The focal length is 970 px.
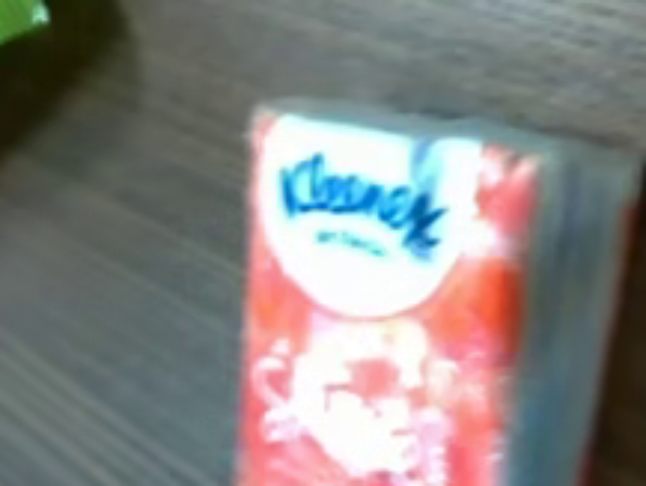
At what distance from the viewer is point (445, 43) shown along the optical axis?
5.92 inches

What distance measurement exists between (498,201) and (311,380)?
0.038m

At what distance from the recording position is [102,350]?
0.221 meters

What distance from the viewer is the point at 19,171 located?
23.3cm

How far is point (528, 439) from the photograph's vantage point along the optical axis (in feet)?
0.374

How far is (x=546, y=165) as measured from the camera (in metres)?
0.106

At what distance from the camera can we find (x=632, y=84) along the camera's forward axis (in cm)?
13.0

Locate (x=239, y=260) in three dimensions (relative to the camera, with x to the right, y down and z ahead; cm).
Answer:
(-1.5, 0.3, 18.7)

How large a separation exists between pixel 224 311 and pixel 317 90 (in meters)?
0.049

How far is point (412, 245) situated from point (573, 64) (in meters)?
0.043

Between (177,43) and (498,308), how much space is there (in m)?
0.106

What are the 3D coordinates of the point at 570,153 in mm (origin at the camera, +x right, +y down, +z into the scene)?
(30, -11, 114)

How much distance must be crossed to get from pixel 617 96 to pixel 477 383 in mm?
48

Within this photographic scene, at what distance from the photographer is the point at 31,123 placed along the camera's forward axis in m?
0.227

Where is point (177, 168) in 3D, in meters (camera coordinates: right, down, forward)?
(-0.028, -0.015, 0.196)

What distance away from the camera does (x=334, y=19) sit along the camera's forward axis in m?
0.165

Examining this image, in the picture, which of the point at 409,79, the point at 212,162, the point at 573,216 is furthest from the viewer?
the point at 212,162

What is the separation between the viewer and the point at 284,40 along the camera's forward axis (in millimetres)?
173

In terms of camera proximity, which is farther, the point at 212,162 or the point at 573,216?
the point at 212,162

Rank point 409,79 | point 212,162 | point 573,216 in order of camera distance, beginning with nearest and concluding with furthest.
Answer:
1. point 573,216
2. point 409,79
3. point 212,162

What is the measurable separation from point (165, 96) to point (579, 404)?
0.352 ft

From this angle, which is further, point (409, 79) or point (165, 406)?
point (165, 406)
